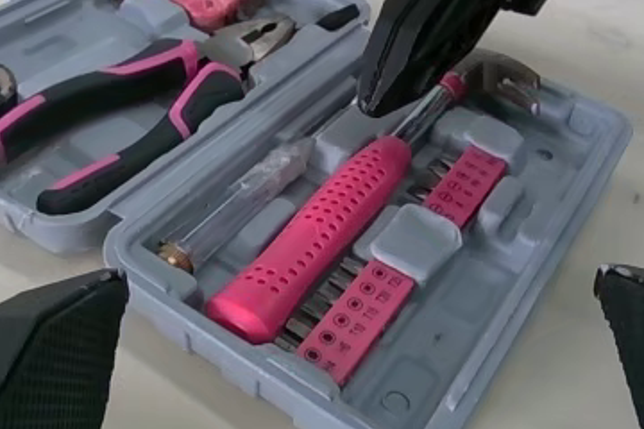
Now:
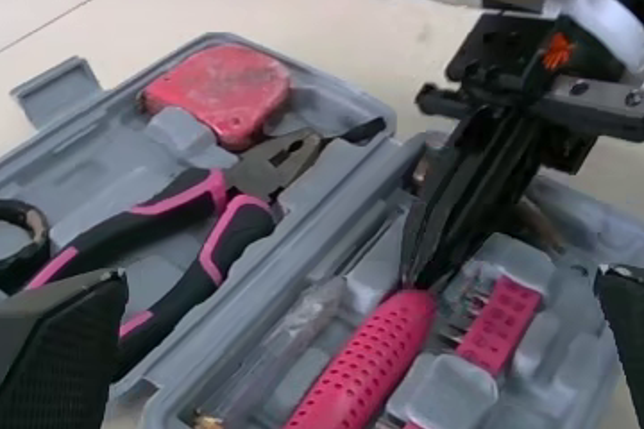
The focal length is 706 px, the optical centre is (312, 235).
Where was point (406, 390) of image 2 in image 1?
[372, 233]
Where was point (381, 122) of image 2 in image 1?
[355, 10]
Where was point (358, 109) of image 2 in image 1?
[331, 2]
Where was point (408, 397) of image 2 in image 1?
[373, 238]
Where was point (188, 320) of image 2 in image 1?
[155, 165]
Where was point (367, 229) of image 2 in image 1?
[337, 101]
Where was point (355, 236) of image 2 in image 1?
[325, 106]
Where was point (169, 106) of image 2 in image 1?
out of view
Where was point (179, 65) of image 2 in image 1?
out of view
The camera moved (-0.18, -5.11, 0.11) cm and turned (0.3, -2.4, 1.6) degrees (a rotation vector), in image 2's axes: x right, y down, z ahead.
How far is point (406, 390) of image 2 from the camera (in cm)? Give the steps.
Same point in image 1: (372, 233)
Lens distortion: small
With the camera's turn undone = (372, 233) rotated by (-0.3, 2.4, -1.6) degrees = (402, 235)
Parallax in y = 235 - 390 = -155 px
Pixels from centre = 235 - 235 = 0 px
Depth = (focal length * move down - pixels from centre * move ahead) / parallax = (706 * (-5.11) - 0 * 0.11) / (-155) = (-3607.66 - 0) / (-155) = -3607.66 / (-155) = 23.3 cm
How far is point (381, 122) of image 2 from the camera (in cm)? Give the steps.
Same point in image 1: (355, 10)
Lens distortion: small
With the camera's turn undone = (355, 10) rotated by (-0.3, 2.4, -1.6) degrees = (378, 12)
Parallax in y = 12 - 122 = -110 px
Pixels from centre = 12 - 235 = -223 px
Depth = (focal length * move down - pixels from centre * move ahead) / parallax = (706 * (-5.11) - (-223) * 0.11) / (-110) = (-3607.66 - (-24.53)) / (-110) = -3583.13 / (-110) = 32.6 cm
